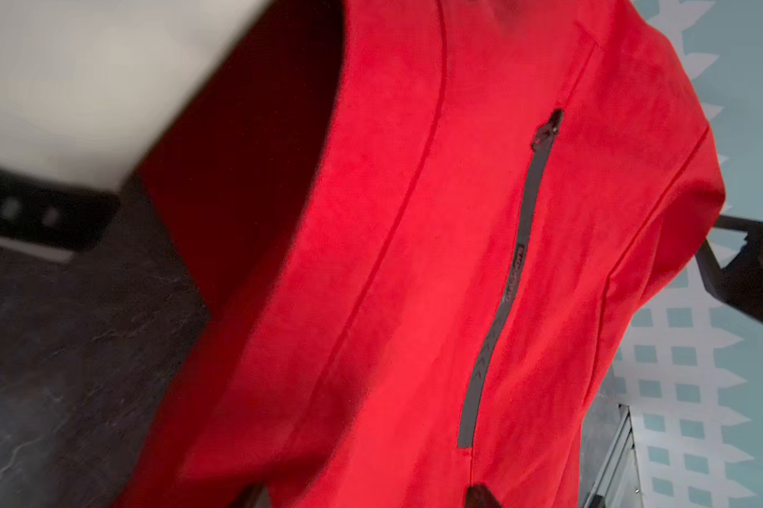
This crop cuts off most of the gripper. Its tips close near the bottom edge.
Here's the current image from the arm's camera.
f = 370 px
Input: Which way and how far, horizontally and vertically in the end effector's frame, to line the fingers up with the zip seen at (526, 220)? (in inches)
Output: It's 3.7 inches to the right and 1.1 inches up in the gripper's frame.
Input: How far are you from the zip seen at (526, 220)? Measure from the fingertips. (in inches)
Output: Distance is 7.1 inches.
